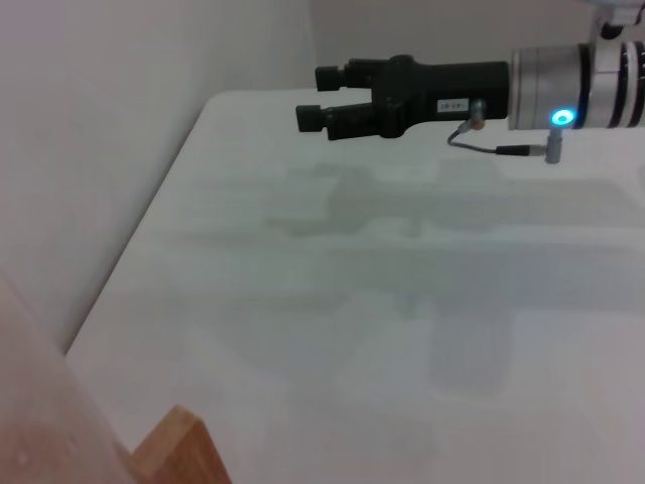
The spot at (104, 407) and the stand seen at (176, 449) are 27.4 cm apart.
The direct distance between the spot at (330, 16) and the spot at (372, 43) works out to 8.1 cm.
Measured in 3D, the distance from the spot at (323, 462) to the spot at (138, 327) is 20.6 cm.
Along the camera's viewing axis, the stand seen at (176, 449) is 23.7 cm out.
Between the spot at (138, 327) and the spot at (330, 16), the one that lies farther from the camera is the spot at (330, 16).
